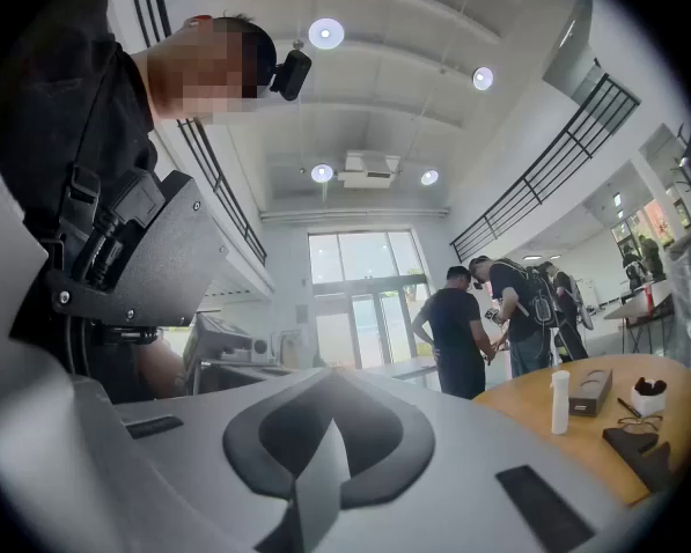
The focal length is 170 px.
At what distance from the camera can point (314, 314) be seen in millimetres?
4490

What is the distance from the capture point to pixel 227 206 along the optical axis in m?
2.614

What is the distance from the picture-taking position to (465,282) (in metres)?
1.483

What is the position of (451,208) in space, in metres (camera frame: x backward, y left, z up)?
(-5.615, -3.866, 2.446)

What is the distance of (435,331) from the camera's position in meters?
1.469

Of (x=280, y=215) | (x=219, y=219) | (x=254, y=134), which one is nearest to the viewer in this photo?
(x=219, y=219)

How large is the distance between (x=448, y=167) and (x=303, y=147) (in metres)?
4.896

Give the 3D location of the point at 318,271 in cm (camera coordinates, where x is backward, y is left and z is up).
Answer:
(-518.1, 79.7, 15.7)

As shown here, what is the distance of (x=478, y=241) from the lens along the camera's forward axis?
4.710 m

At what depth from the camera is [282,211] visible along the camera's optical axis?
5024mm

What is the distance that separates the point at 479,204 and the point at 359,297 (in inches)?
185.82

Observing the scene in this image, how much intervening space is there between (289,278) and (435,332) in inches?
159.15

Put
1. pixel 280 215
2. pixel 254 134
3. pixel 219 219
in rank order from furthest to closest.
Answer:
pixel 280 215 → pixel 254 134 → pixel 219 219

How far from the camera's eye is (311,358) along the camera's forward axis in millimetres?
3970

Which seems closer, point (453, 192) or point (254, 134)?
point (254, 134)

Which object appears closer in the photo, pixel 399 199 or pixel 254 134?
pixel 254 134

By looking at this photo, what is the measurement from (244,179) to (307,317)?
3.864 meters

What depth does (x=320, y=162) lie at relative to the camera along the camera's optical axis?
458.2cm

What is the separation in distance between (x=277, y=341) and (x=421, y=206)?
248.44 inches

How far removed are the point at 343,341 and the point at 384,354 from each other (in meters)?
1.255

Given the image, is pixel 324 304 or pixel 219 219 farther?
pixel 324 304

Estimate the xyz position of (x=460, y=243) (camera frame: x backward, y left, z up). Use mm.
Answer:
(-5472, -3985, 1148)

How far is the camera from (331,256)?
5.420 m
